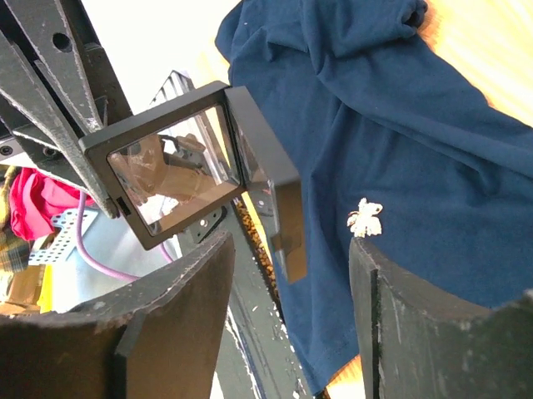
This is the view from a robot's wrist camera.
Query: Is the separation between the garment at column 471, row 166 and the tool tip below 8.3cm? Return a boolean.
Result: false
